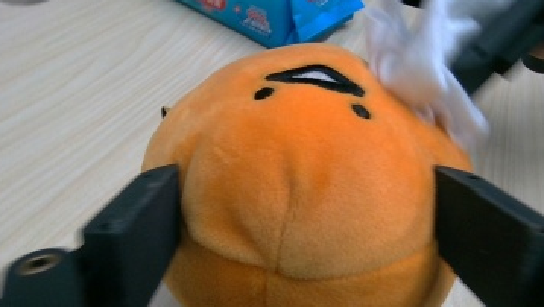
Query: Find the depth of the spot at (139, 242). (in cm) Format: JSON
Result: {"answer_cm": 6.4}
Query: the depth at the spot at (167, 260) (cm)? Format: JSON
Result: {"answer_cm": 7.8}
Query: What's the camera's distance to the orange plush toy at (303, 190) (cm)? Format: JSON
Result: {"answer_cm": 7.3}
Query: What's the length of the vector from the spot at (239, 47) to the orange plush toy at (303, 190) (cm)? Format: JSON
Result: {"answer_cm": 25.9}
